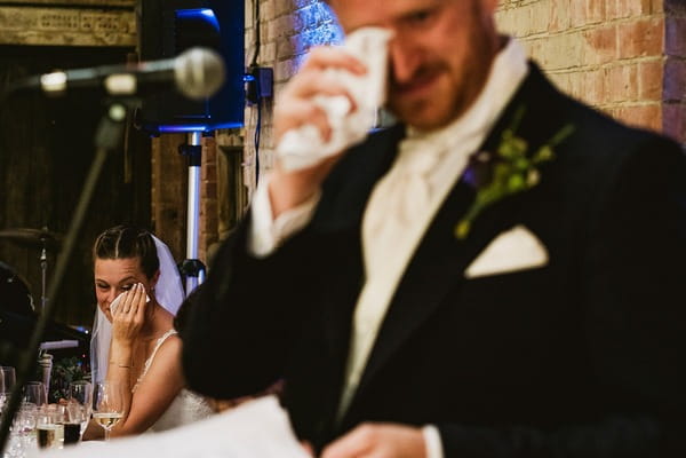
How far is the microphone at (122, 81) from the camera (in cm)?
141.6
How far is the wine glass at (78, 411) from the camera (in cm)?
330.3
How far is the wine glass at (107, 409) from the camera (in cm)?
333.4
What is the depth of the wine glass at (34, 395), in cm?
336.3
